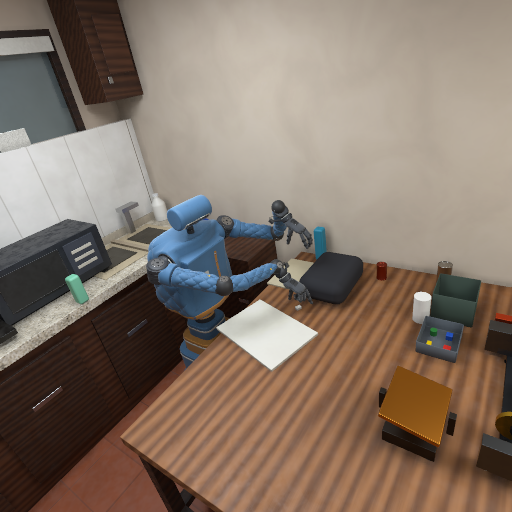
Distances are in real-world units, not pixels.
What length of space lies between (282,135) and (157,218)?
1.35 metres

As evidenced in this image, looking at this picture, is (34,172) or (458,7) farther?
(34,172)

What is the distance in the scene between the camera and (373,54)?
1.58m

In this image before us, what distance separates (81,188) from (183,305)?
1280 mm

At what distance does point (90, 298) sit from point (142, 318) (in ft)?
1.38

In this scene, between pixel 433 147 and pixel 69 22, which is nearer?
pixel 433 147

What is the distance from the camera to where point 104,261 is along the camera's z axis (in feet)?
7.38

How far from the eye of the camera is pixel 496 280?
5.759ft

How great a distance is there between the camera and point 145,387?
2482 mm

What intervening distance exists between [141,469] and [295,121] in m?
2.16

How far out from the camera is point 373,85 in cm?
163.8

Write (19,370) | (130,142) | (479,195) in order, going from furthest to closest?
1. (130,142)
2. (19,370)
3. (479,195)

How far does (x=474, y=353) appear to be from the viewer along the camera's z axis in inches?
55.96

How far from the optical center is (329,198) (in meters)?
2.05

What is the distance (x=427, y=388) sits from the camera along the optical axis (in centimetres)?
116.2

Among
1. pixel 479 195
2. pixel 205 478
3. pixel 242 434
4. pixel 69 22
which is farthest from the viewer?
pixel 69 22

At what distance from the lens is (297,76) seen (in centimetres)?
181.3

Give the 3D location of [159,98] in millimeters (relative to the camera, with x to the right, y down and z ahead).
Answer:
(-660, -1077, 2409)

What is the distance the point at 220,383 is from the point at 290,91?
4.930ft

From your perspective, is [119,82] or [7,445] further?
[119,82]

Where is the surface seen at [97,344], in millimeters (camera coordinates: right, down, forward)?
(-950, 531, 2111)

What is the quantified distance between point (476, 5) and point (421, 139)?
511 millimetres

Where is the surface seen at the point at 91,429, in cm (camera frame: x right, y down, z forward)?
(-100.6, 106.1, 215.4)
